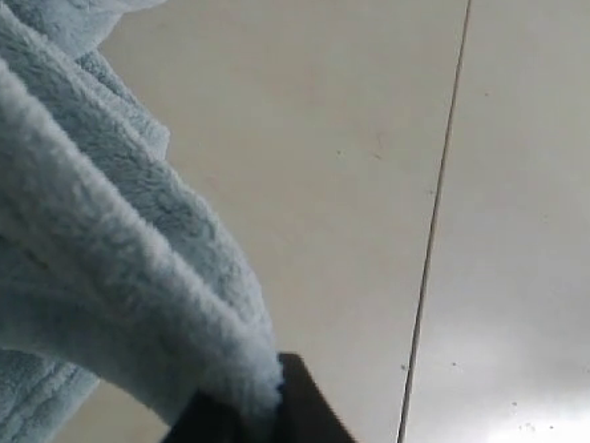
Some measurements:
Depth of the surface at (x=492, y=160) from the viewer in millimetres? Roughly is fine. Answer in JSON. -> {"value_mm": 506}
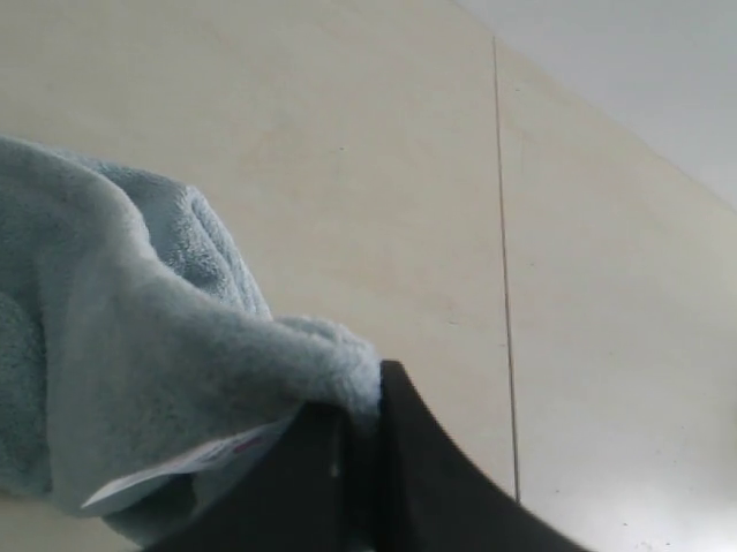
Depth of the surface at (x=460, y=280) from the viewer in millimetres? Roughly is fine. Answer in JSON. -> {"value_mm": 482}
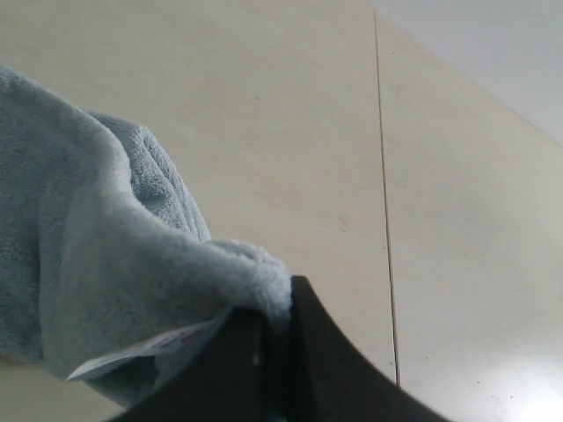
Depth of the surface at (x=558, y=271) from the viewer in millimetres? Roughly is fine. Answer in JSON. -> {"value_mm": 705}
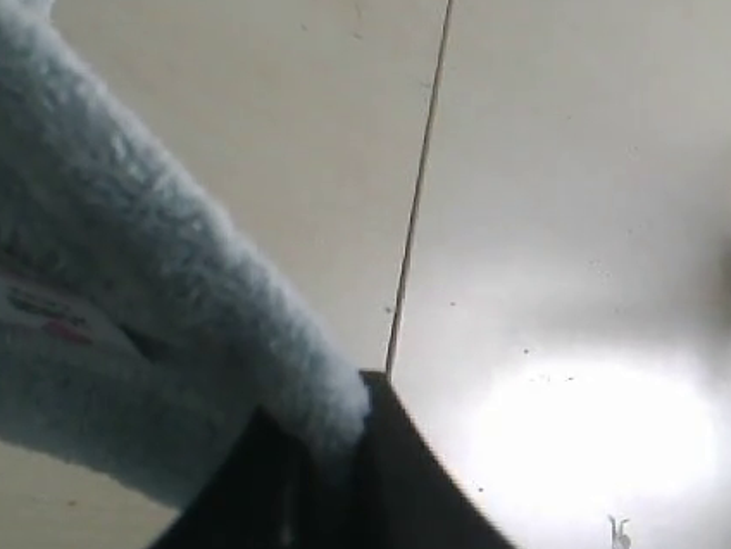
Depth of the surface at (x=381, y=38) from the viewer in millimetres? Roughly is fine. Answer in JSON. -> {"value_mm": 409}
